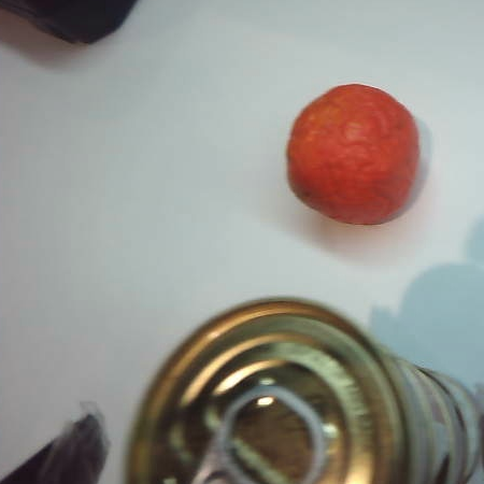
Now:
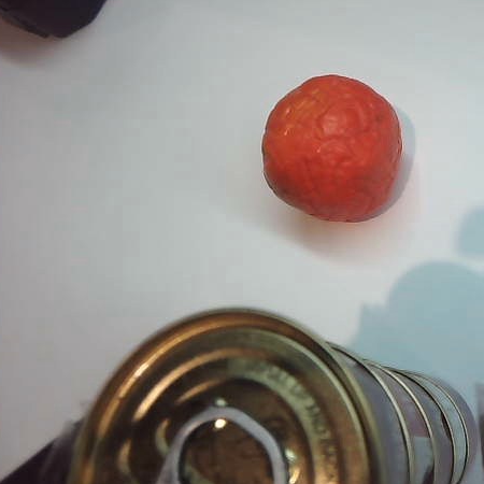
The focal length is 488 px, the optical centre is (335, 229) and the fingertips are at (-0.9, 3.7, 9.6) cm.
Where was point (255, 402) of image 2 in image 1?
[299, 381]
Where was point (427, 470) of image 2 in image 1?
[444, 454]
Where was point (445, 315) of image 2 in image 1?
[456, 317]
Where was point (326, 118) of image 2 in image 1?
[349, 125]
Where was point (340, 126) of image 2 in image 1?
[363, 133]
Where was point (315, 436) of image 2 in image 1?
[352, 412]
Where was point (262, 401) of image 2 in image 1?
[305, 381]
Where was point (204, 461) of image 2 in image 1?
[252, 434]
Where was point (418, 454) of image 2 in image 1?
[437, 437]
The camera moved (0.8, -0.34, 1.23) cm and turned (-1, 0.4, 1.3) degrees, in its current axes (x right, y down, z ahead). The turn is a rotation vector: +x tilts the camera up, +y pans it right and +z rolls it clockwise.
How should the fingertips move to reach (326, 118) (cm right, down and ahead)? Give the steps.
In image 1: (349, 125)
Lens distortion: small
Corrected for the turn = (349, 125) rotated by (1, -0.4, -1.3) degrees = (343, 116)
Parallax in x = 343 - 326 = 17 px
Pixels from centre = 343 - 335 = 8 px
Depth = (focal length * move right - pixels from centre * move ahead) / parallax = (488 * 0.8 - 8 * 1.23) / 17 = (390.4 - 9.84) / 17 = 380.56 / 17 = 22.4 cm
Right of the camera = (x - centre x) * depth / focal length = (326 - 335) * 22.4 / 488 = -0.4 cm
Down from the camera = (y - centre y) * depth / focal length = (118 - 229) * 22.4 / 488 = -5.1 cm
Offset = (right, down, depth) - fingertips = (-0.4, -5.1, 22.4) - (-0.9, 3.7, 9.6) = (0.5, -8.8, 12.8) cm
If I closed now, would that point be between the fingertips? no
